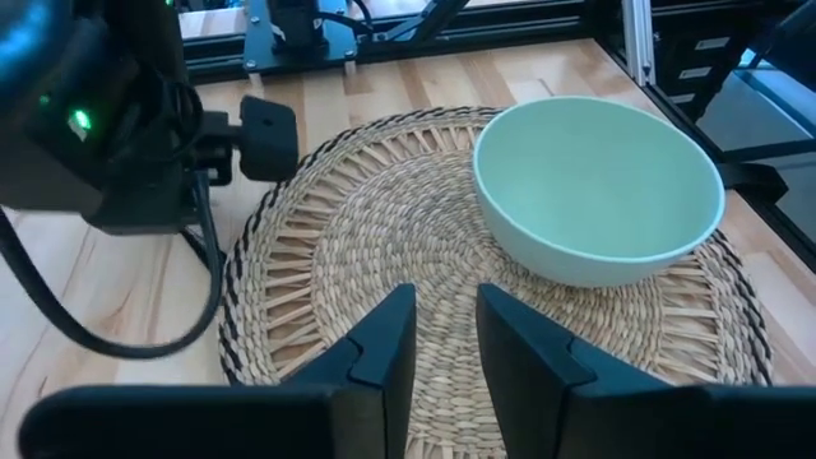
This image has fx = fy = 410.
Operator: distance from camera to the teal bowl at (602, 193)? Report lengths in inches. Digits only.
Robot: 12.4
Operator: Tell me whether the teal bowl is left or right of the end effector.
Robot: right
